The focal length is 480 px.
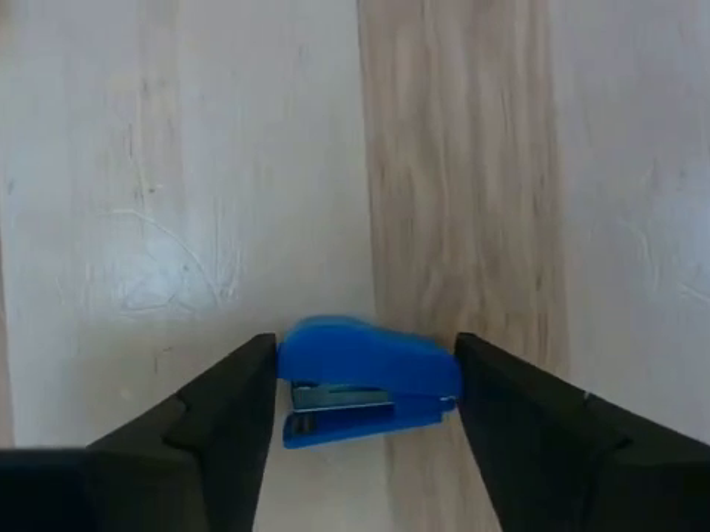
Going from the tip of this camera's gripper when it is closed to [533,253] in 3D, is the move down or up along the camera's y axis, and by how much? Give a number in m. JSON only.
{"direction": "up", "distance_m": 0.023}

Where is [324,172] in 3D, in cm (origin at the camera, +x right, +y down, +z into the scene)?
(-0.7, -2.2, 11.3)

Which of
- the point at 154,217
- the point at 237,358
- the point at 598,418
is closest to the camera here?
the point at 598,418

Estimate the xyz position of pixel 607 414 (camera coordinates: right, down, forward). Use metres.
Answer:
(0.036, 0.021, 0.070)

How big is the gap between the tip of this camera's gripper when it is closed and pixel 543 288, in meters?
0.045

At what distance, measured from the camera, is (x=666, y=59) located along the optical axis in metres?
0.121

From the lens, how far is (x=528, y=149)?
11.8 centimetres

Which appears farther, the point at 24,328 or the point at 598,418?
the point at 24,328

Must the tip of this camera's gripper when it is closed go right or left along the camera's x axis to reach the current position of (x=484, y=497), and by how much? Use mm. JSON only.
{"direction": "right", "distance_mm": 28}

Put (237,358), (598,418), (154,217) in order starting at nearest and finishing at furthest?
(598,418) < (237,358) < (154,217)

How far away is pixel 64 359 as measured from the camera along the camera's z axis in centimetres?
10.8

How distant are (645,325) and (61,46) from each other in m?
0.155

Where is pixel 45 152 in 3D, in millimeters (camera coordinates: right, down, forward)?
(-73, -27, 107)

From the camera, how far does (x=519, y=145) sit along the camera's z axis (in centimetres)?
11.8

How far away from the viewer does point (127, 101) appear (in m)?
0.109

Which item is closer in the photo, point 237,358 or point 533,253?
point 237,358

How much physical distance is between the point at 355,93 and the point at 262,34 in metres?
0.026

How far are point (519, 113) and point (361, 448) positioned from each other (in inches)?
3.50

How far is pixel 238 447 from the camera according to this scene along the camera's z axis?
0.234ft

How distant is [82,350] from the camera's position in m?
0.108

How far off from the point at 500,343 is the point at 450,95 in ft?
0.199

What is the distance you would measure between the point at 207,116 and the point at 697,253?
0.123 m

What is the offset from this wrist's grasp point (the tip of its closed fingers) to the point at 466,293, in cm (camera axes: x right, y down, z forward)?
(2.3, -1.4, 0.7)

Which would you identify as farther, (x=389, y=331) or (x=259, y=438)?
(x=389, y=331)

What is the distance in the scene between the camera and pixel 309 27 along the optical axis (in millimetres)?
113

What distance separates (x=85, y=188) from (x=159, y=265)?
25mm

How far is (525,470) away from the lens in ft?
0.253
